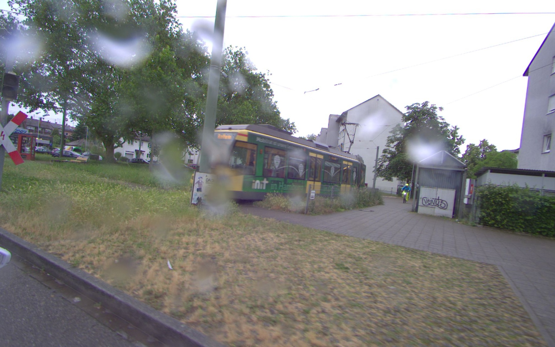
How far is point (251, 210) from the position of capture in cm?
1028

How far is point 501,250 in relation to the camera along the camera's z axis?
7452mm

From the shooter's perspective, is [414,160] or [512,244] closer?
[512,244]

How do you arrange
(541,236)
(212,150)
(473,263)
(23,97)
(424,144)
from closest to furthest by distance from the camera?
(473,263) → (212,150) → (541,236) → (23,97) → (424,144)

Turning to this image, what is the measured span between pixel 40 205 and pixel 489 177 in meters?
15.2

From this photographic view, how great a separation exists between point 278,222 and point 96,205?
4.43 m

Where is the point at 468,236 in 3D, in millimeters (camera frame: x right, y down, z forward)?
(6194, 1716, 9295)

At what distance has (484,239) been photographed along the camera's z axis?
8.74 metres

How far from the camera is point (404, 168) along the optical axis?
122 feet

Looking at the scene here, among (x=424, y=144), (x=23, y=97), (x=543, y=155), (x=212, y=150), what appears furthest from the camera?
(x=424, y=144)

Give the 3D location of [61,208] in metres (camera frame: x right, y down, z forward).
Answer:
(-4.17, 0.51, 5.47)

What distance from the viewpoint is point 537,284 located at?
16.4ft

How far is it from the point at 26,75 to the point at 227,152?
27.8 metres

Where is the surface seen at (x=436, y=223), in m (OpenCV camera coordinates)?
(6.28, 1.61, 11.32)

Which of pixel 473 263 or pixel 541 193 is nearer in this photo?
pixel 473 263

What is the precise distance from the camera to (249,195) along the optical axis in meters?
11.7

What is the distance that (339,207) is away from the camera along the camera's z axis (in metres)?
12.8

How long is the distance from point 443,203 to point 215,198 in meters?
11.8

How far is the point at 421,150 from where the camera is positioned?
130 ft

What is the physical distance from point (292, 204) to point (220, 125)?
4.70 m

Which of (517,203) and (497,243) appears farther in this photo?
(517,203)

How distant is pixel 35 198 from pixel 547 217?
602 inches

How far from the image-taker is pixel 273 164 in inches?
500
